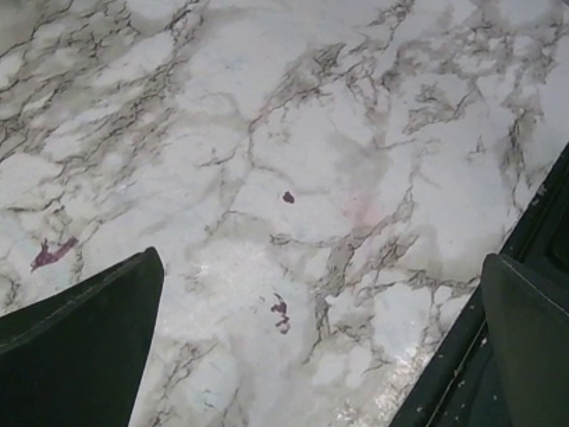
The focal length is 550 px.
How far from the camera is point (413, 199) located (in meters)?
0.40

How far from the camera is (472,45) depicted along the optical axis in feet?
1.68

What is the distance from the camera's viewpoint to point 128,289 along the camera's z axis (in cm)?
13.2

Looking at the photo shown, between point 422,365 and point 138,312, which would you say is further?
point 422,365

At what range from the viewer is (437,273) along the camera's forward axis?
37.4 cm

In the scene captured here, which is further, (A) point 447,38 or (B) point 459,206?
(A) point 447,38

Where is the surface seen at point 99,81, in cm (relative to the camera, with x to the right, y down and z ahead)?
(-12.6, -9.1, 38.8)

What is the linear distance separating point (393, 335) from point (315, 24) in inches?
10.92

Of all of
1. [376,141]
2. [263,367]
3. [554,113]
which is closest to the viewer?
[263,367]

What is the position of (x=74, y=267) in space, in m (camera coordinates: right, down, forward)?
(-0.117, 0.030, 0.322)

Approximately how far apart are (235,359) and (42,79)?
226 mm

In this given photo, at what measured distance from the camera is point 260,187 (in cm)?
37.6

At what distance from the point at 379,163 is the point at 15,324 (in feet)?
1.11

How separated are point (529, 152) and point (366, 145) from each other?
157 millimetres

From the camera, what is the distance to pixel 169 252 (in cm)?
33.9

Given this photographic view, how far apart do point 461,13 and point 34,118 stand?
15.95 inches

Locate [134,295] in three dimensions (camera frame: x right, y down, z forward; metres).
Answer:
(-0.035, 0.020, 0.136)

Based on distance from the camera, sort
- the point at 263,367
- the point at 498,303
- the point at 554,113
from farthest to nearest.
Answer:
the point at 554,113, the point at 263,367, the point at 498,303

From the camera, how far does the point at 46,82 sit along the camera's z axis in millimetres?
378

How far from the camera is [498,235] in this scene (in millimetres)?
404

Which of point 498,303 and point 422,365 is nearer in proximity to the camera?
point 498,303

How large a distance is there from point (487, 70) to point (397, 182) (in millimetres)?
183

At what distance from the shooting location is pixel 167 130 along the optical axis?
38.2cm
